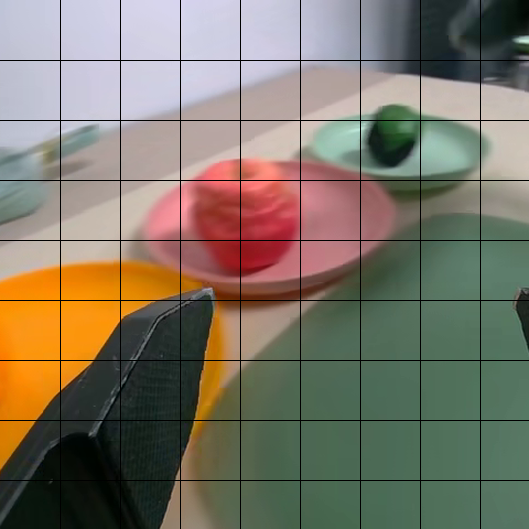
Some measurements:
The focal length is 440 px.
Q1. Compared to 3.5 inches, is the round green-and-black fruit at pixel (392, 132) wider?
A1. nope

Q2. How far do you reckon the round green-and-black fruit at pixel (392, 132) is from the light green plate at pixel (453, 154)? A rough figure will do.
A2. About 3 inches, straight-line.

